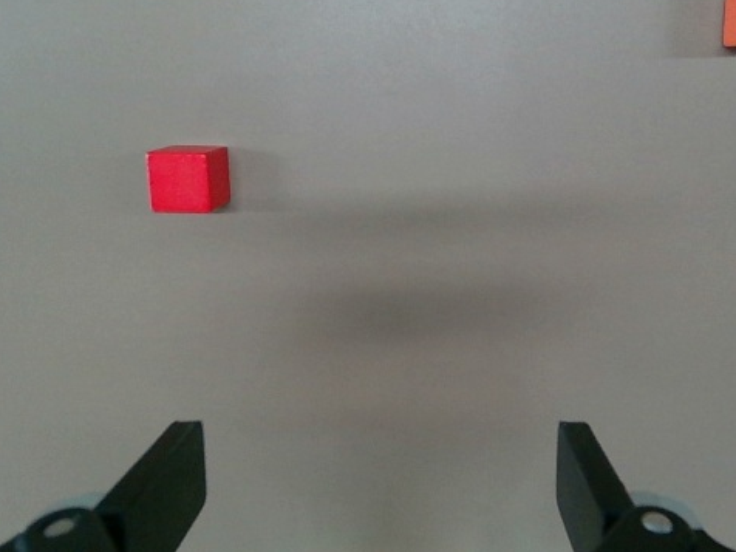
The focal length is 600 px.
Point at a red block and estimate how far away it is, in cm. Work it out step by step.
Pixel: (187, 175)
Edge pixels: (149, 179), (229, 179)
Size in the image = 229 - 149 = 80 px
Real size: about 6.2 cm
Depth = focal length * real size / size in the image = 600 * 6.2 / 80 = 46.5 cm
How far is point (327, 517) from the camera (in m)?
0.578
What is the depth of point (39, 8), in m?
0.487
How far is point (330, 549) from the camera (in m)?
0.585
